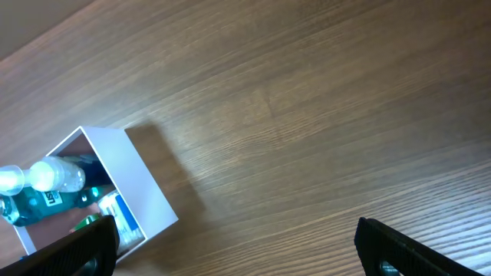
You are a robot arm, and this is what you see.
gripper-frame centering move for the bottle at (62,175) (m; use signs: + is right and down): (-0.25, 0.12)
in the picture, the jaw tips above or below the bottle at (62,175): below
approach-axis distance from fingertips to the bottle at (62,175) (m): 0.21
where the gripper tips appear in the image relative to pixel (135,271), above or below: above
